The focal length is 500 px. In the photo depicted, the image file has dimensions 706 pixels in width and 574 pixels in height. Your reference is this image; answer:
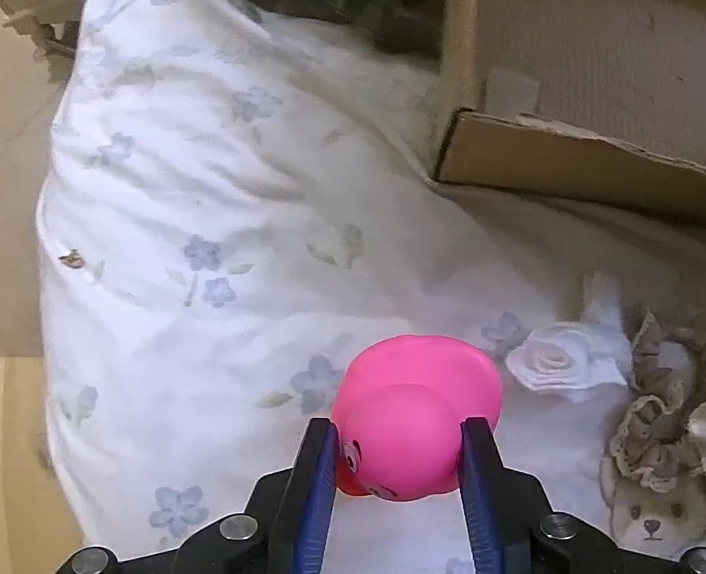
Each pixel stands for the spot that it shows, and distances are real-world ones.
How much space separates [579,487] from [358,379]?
0.360 feet

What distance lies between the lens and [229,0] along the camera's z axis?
0.23 m

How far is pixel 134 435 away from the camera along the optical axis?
180 millimetres

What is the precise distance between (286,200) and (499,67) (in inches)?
4.58

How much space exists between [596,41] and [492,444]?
210 mm

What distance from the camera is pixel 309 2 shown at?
0.755ft

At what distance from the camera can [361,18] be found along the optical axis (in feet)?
0.73

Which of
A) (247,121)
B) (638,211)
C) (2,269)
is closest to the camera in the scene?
(638,211)

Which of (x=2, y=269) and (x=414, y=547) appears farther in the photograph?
(x=2, y=269)

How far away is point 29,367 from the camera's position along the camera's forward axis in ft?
1.75

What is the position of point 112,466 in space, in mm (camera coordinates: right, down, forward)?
(-98, 71, 176)

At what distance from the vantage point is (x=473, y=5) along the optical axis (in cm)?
11.5

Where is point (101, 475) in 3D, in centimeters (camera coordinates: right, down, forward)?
(-10.3, 7.5, 17.5)

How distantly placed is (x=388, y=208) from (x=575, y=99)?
106mm

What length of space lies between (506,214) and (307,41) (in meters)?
0.13

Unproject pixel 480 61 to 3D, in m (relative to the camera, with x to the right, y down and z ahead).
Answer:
(0.057, -0.106, 0.212)

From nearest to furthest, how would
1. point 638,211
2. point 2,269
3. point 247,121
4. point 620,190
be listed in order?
1. point 620,190
2. point 638,211
3. point 247,121
4. point 2,269

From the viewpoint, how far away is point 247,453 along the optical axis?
0.589 feet

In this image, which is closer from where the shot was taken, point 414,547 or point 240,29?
point 414,547

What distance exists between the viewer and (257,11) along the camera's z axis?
23.6 cm

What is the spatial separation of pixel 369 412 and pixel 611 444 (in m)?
0.12

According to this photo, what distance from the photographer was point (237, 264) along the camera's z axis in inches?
7.93

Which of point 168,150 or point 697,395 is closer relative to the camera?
point 697,395
